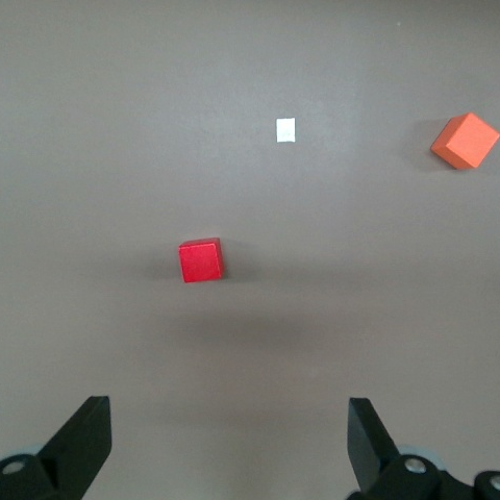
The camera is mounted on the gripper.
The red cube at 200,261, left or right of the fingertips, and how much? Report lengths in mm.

Close to 62 mm to the left.

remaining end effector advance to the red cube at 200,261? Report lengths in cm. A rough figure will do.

Approx. 36 cm.

